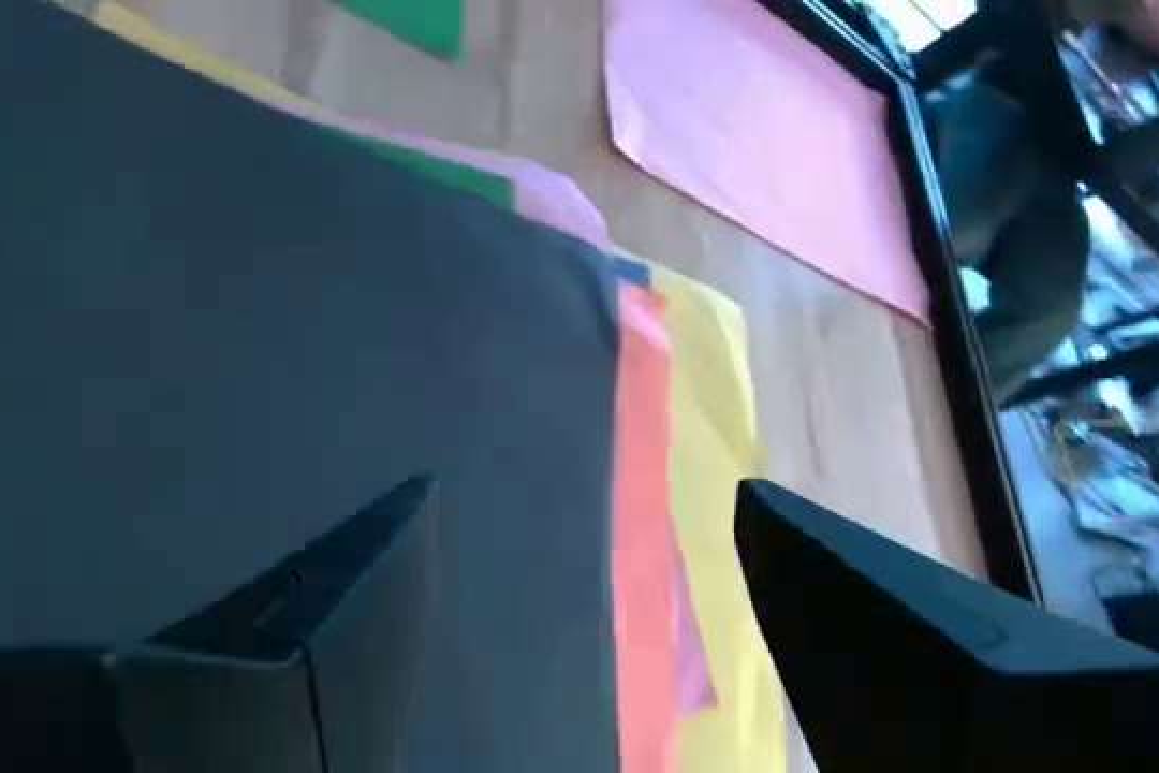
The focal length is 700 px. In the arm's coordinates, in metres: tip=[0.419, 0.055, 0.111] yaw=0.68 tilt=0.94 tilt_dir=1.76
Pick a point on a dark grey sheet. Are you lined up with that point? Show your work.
Dark grey sheet: at (196, 325)
Going straight down, the gripper lands at: (338, 600)
Gap right in the image ≈ -0.053 m
Gap up in the image ≈ 0.075 m
Image right, in the arm's axes = (cos(yaw), sin(yaw)) = (cos(0.68), sin(0.68)) = (0.778, 0.629)
Image up, in the arm's axes = (-sin(yaw), cos(yaw)) = (-0.629, 0.778)
Move = gap right · image right + gap up · image up = -0.053 · (0.778, 0.629) + 0.075 · (-0.629, 0.778) = (-0.088, 0.025) m
New position = tip + move = (0.419, 0.055) + (-0.088, 0.025) = (0.331, 0.080) m
Distance to move = √((-0.088)² + 0.025²) = 0.091 m
Lined up (within 0.02 m)? 0.091 ≥ 0.02, so no
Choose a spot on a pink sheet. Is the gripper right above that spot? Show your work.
Pink sheet: at (745, 119)
Going straight down, the gripper lands at: (338, 600)
Gap right in the image ≈ 0.231 m
Gap up in the image ≈ 0.319 m
Image right, in the arm's axes = (cos(yaw), sin(yaw)) = (cos(0.68), sin(0.68)) = (0.778, 0.629)
Image up, in the arm's axes = (-sin(yaw), cos(yaw)) = (-0.629, 0.778)
Move = gap right · image right + gap up · image up = 0.231 · (0.778, 0.629) + 0.319 · (-0.629, 0.778) = (-0.021, 0.393) m
New position = tip + move = (0.419, 0.055) + (-0.021, 0.393) = (0.398, 0.448) m
Distance to move = √((-0.021)² + 0.393²) = 0.394 m
Lined up (within 0.02 m)? 0.394 ≥ 0.02, so no
